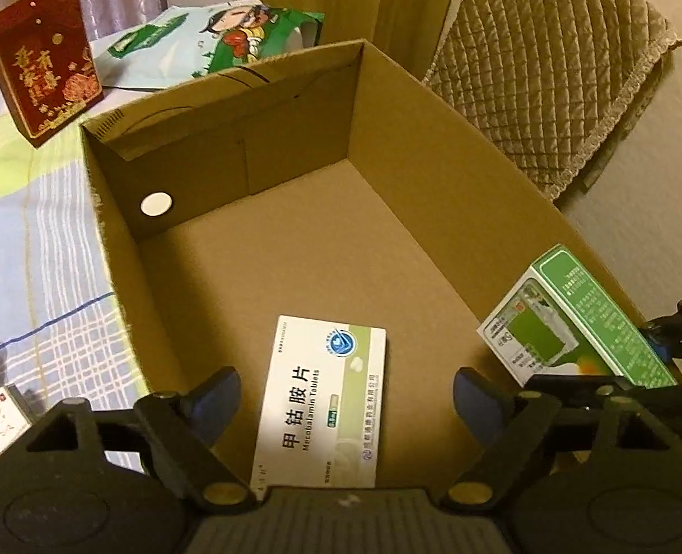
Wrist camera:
From where the picture was taken, the spot at pixel column 262, row 299 is about 30.2 cm away.
From where the picture was taken, the spot at pixel column 403, row 147 is about 29.8 cm away.
From where the picture was taken, the spot at pixel column 73, row 103 is about 37.0 cm away.
From where the picture was taken, the spot at pixel column 440, row 407 is about 27.0 cm away.
From where the picture was taken, the spot at pixel column 349, row 116 is about 33.7 cm away.
